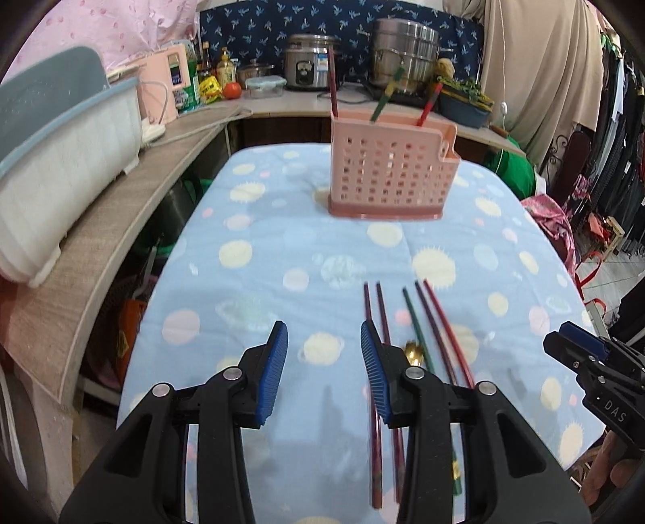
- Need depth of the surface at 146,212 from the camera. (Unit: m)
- I'd estimate 0.275 metres.
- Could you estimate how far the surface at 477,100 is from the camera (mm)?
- It's 627 millimetres away.
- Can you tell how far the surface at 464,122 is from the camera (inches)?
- Approximately 28.6 inches.
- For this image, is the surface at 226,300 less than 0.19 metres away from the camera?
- no
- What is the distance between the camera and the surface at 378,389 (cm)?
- The camera is 7.8 centimetres from the surface at 378,389.
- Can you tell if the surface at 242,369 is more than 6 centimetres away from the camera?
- yes
